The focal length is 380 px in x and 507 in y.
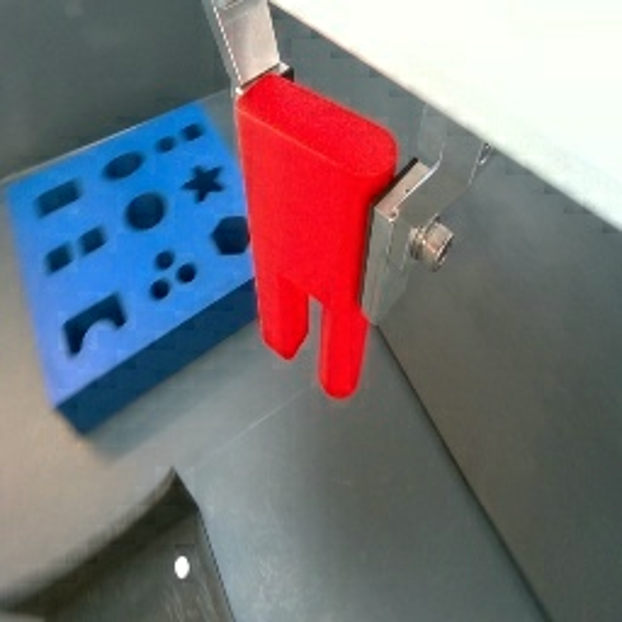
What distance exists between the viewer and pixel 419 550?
30.4cm

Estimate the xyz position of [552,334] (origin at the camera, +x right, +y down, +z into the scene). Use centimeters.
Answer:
(18.8, 1.3, 28.4)

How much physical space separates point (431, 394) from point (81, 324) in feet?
1.062

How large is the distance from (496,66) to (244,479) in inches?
12.14

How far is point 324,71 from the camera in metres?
0.449

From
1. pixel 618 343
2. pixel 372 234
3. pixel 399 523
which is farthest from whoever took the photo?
pixel 399 523

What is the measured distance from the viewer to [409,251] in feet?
0.370

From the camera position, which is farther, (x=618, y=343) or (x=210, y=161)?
(x=210, y=161)

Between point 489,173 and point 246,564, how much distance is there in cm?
31.5

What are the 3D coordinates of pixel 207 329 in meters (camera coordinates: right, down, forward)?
(-0.091, 0.013, 0.361)

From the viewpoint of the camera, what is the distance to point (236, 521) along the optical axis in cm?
31.2

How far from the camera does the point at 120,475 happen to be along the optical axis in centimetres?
32.7

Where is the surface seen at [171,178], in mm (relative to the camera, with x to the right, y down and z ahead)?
(-145, -109, 415)

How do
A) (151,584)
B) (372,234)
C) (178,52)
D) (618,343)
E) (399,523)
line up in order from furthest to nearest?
1. (178,52)
2. (399,523)
3. (151,584)
4. (618,343)
5. (372,234)

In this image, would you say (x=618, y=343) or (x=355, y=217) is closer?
(x=355, y=217)

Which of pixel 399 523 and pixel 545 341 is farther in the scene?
pixel 399 523

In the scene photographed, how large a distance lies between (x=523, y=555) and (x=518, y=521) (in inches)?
0.75

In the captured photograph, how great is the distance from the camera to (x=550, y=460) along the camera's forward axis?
0.281 m

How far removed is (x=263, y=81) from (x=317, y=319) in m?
0.281

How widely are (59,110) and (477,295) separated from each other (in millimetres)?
515

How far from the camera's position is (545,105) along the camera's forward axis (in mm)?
64

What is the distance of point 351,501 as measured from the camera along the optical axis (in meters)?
0.320

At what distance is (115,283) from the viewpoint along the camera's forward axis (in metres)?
0.353
